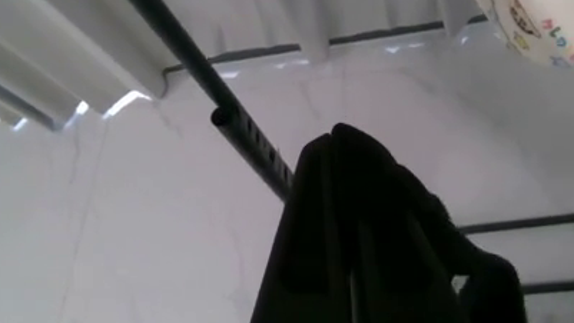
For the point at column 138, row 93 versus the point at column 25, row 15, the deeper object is the point at column 138, row 93.
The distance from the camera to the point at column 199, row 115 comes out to 140 centimetres.
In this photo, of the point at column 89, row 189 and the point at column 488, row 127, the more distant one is the point at column 89, row 189.
